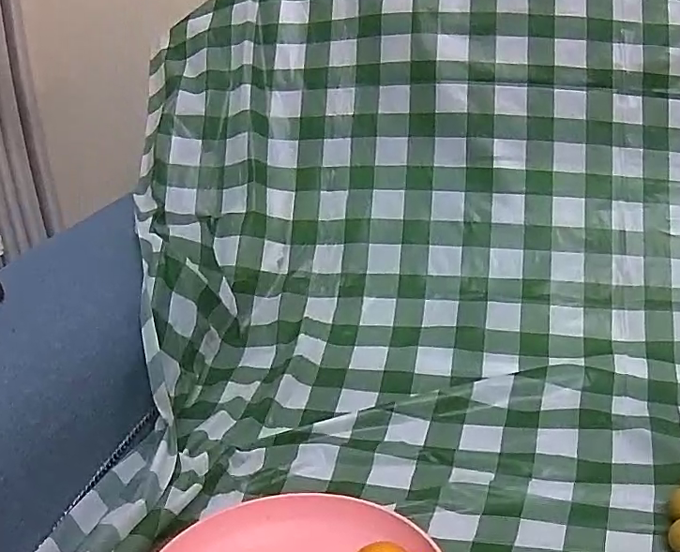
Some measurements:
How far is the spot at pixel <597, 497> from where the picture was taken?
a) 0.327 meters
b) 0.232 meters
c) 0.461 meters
c)

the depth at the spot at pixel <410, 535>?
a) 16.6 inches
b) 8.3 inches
a)

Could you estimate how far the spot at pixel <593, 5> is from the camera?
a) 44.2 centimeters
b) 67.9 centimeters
b)

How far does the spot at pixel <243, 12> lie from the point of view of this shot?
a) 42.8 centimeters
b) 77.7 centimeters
b)

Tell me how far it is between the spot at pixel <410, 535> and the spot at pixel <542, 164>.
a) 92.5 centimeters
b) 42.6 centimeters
b)

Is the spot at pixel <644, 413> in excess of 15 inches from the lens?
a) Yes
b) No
a)

